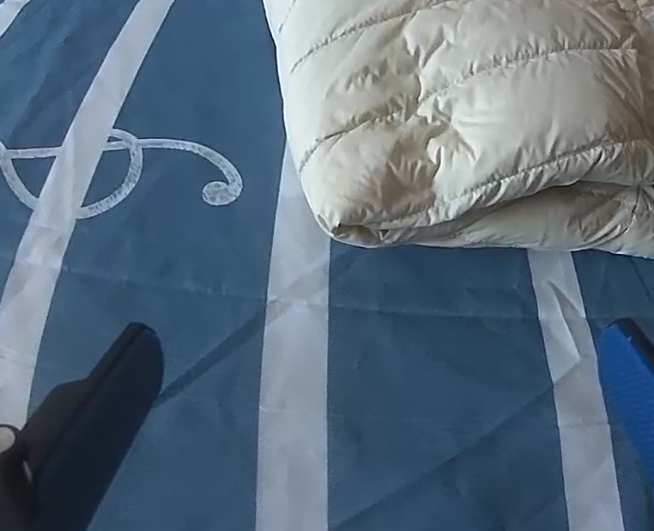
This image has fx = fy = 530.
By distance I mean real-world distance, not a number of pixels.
[request] Length of the straight line joining the spot at pixel (x=402, y=69) and the spot at pixel (x=384, y=129)?
[reply] 3.2 centimetres
[request] Which is at less depth: the spot at pixel (x=6, y=91) or the spot at pixel (x=384, y=129)?
[reply] the spot at pixel (x=384, y=129)
[request] Looking at this photo, is the spot at pixel (x=58, y=427) or the spot at pixel (x=403, y=436) farther from where the picture was taken?
[reply] the spot at pixel (x=403, y=436)
[request] Depth of the spot at pixel (x=249, y=520) from the viewer?
[reply] 19.0 centimetres
[request] I'm checking: the spot at pixel (x=420, y=220) further than 10 centimetres from the camera? Return a boolean.
[reply] true
[request] How far does the spot at pixel (x=402, y=69) lie from the point of view of this shot?
[reply] 22.1 centimetres
[request] Could you tell me how far apart the spot at pixel (x=420, y=220) and the spot at pixel (x=58, y=427) really are?
[reply] 17.2 centimetres
